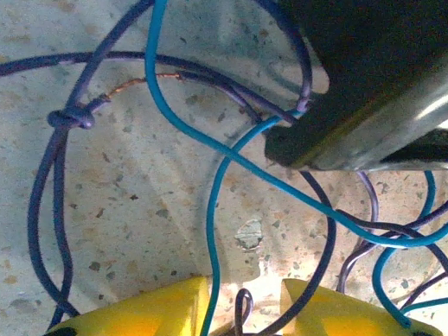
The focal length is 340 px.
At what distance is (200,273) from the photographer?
9.0 cm

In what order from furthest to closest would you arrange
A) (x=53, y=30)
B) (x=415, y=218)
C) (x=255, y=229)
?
(x=415, y=218), (x=255, y=229), (x=53, y=30)

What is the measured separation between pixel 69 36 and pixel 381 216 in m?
0.100

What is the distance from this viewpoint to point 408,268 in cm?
12.1

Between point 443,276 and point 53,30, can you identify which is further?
point 443,276

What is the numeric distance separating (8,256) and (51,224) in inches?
0.43

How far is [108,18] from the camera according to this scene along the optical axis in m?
0.066

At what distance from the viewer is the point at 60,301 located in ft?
0.242

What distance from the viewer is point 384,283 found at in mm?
119

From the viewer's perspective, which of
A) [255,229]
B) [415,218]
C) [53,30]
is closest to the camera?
[53,30]

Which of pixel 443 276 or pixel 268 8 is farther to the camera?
pixel 443 276

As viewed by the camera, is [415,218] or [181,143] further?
[415,218]

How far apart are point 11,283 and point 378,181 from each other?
101mm

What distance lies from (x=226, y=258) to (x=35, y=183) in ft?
0.164

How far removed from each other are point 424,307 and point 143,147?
0.429ft

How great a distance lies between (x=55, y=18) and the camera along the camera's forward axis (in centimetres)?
6.3

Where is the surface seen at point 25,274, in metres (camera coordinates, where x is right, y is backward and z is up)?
(-0.044, -0.075, -0.023)

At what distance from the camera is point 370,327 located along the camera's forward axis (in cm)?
6.7

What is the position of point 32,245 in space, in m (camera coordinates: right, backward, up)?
(-0.039, -0.070, -0.016)

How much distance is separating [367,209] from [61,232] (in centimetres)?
8.6

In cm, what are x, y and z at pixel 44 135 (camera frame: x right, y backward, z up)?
(-3.6, -6.8, 0.7)

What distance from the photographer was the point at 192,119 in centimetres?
7.8

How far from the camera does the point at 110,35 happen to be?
0.065 meters
